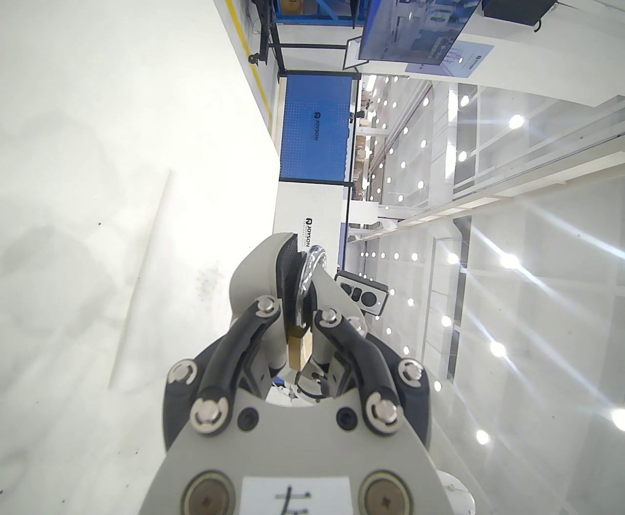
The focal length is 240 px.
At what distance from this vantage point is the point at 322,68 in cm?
283.4

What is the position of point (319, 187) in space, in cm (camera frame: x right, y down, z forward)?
(20.2, -91.8, 301.8)

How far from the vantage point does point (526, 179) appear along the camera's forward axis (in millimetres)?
3259

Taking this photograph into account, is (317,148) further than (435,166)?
No

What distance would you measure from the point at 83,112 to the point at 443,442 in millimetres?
6323

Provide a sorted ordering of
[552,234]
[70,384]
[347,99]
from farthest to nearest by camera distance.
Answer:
[552,234] > [347,99] > [70,384]

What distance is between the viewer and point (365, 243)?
23.140 ft

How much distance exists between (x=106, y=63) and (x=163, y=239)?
0.135 meters

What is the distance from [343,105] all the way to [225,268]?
326.1cm

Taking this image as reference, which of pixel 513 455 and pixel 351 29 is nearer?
pixel 351 29

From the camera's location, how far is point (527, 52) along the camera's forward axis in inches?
79.41

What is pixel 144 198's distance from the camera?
7.40 inches

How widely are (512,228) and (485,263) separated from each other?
28.36 inches

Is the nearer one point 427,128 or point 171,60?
point 171,60

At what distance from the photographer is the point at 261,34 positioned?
1.814 meters

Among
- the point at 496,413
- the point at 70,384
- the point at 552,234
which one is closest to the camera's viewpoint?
the point at 70,384

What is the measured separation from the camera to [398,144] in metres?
5.987

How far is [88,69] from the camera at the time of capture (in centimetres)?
12.4

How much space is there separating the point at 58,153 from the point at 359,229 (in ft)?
21.079

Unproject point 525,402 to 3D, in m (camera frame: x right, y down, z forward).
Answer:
(3.324, 2.175, 3.202)

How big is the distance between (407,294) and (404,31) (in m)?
5.352

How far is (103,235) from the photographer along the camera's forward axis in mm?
155

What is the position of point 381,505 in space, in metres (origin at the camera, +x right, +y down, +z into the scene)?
(0.016, 0.052, 0.045)
